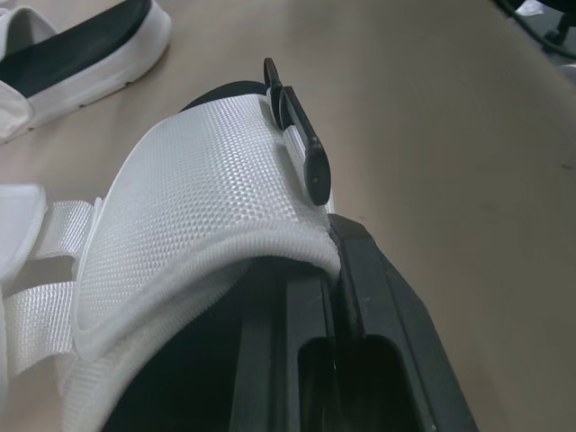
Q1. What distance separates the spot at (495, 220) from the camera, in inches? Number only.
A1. 4

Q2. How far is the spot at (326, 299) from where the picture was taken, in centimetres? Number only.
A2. 6

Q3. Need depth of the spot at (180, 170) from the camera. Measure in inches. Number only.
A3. 3

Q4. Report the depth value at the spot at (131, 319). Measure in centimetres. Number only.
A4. 7

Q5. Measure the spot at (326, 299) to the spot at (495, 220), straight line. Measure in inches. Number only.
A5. 3

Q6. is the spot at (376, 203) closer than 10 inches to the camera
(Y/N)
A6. Y

